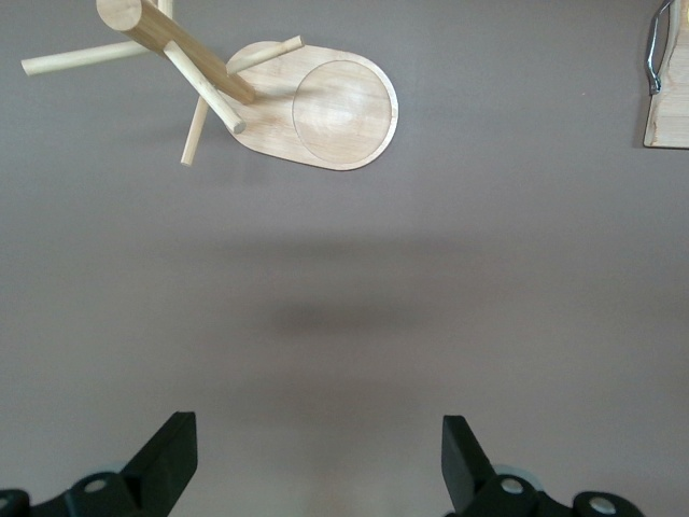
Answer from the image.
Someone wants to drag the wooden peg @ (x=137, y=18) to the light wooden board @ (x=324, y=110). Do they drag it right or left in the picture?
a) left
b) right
b)
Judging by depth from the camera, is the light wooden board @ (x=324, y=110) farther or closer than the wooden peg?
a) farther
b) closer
a)
